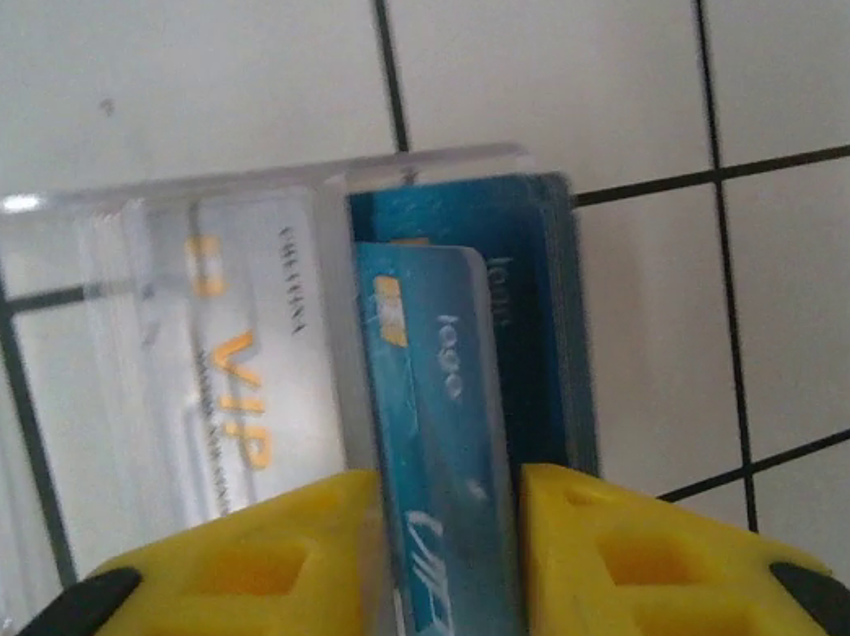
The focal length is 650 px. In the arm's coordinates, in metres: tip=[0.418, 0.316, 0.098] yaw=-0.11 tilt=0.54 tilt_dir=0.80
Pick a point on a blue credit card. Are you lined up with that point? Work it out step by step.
Blue credit card: pixel (425, 293)
Where the gripper would land: (432, 483)
Error right in the image ~ 0.000 m
Error up in the image ~ 0.029 m
Image right, in the arm's axes = (cos(yaw), sin(yaw)) = (cos(-0.11), sin(-0.11)) = (0.994, -0.110)
Image up, in the arm's axes = (-sin(yaw), cos(yaw)) = (0.110, 0.994)
Move = error right * image right + error up * image up = 0.000 * (0.994, -0.110) + 0.029 * (0.110, 0.994) = (0.003, 0.029) m
Goal = tip + move = (0.418, 0.316) + (0.003, 0.029) = (0.421, 0.345) m
Length of the move = sqrt(0.003**2 + 0.029**2) = 0.029 m
Lined up (within 0.02 m)? 0.029 >= 0.02, so no
